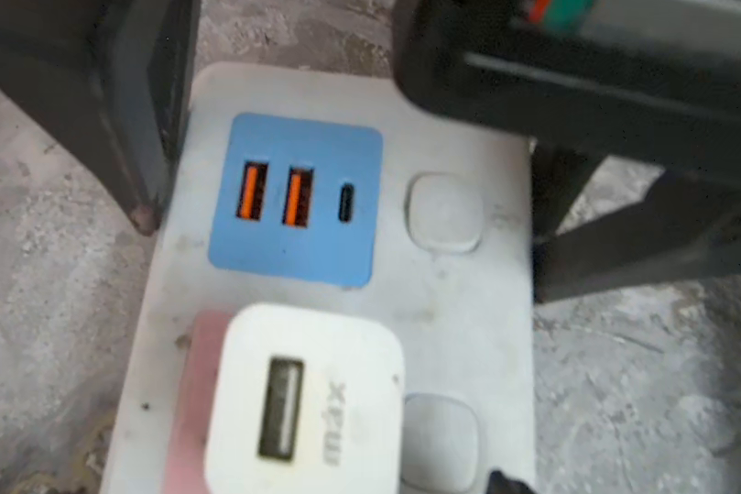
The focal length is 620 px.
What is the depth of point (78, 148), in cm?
9.6
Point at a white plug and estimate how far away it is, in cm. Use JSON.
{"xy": [311, 379], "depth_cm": 9.1}
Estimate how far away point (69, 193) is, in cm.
16.6
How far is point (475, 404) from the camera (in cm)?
11.4
